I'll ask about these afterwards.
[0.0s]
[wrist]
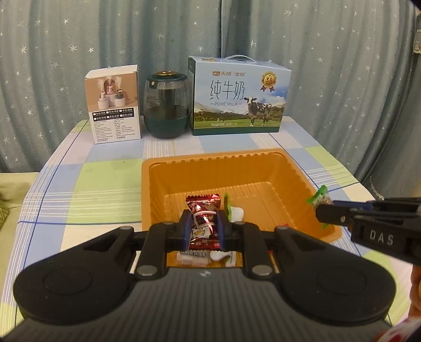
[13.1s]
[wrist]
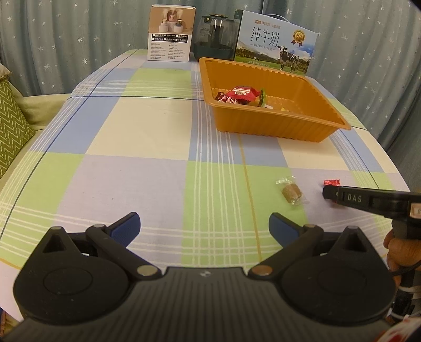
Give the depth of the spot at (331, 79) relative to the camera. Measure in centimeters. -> Close to 78.0 centimetres.
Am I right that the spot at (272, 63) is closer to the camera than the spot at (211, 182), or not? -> no
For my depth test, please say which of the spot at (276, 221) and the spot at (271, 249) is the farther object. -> The spot at (271, 249), it's more distant.
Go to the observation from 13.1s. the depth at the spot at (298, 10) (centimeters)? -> Approximately 55.9 centimetres.
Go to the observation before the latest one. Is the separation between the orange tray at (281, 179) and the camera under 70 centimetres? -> yes
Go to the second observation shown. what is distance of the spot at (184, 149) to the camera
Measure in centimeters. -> Close to 27.2 centimetres.
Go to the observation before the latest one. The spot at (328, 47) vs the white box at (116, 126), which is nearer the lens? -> The white box at (116, 126) is closer.
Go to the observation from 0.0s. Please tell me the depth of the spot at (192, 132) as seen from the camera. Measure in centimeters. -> Somewhere near 53.6 centimetres.
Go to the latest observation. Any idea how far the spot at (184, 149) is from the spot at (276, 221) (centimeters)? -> roughly 17.7 centimetres
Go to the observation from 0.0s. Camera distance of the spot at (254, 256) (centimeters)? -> Somewhere near 7.0 centimetres.
